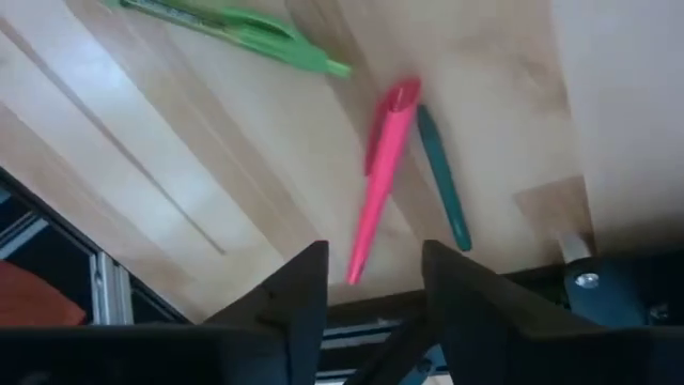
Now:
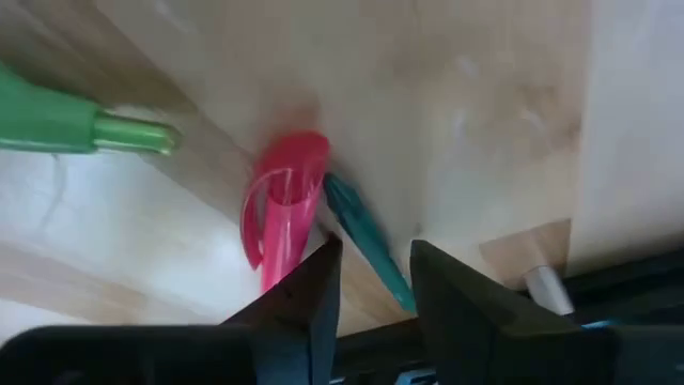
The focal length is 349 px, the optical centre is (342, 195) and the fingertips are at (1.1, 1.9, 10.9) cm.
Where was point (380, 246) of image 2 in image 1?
[445, 165]
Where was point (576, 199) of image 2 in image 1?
[581, 158]
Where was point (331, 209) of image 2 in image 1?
[418, 127]
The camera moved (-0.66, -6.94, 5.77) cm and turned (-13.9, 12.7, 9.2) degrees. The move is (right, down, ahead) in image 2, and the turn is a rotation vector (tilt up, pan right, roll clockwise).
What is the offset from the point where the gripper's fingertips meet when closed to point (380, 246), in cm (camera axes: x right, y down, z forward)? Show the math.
Same point in image 1: (445, 165)
Lens distortion: small
Corrected for the turn = (445, 165) rotated by (13.9, -12.7, -9.2) degrees = (355, 69)
Shift in y = 69 - 246 = -177 px
Pixels from centre = 69 - 195 = -126 px
Depth = (focal length * move down - pixels from centre * move ahead) / shift = (349 * (-6.94) - (-126) * 5.77) / (-177) = (-2422.06 - (-727.02)) / (-177) = -1695.04 / (-177) = 9.6 cm
Right of the camera = (x - centre x) * depth / focal length = (380 - 342) * 9.6 / 349 = 1.0 cm
Down from the camera = (y - centre y) * depth / focal length = (246 - 195) * 9.6 / 349 = 1.4 cm
From the fingertips = (right, down, depth) - fingertips = (1.0, 1.4, 9.6) - (1.1, 1.9, 10.9) = (-0.1, -0.5, -1.3) cm
Would closing now pinch that exact spot? yes
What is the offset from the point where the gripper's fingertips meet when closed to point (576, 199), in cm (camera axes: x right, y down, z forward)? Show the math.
Same point in image 1: (581, 158)
Lens distortion: small
Corrected for the turn = (581, 158) rotated by (13.9, -12.7, -9.2) degrees = (478, 47)
Shift in y = 47 - 199 = -152 px
Pixels from centre = 47 - 195 = -148 px
Depth = (focal length * move down - pixels from centre * move ahead) / shift = (349 * (-6.94) - (-148) * 5.77) / (-152) = (-2422.06 - (-853.96)) / (-152) = -1568.1 / (-152) = 10.3 cm
Right of the camera = (x - centre x) * depth / focal length = (576 - 342) * 10.3 / 349 = 6.9 cm
Down from the camera = (y - centre y) * depth / focal length = (199 - 195) * 10.3 / 349 = 0.1 cm
From the fingertips = (right, down, depth) - fingertips = (6.9, 0.1, 10.3) - (1.1, 1.9, 10.9) = (5.8, -1.8, -0.6) cm
Would closing now pinch that exact spot? no
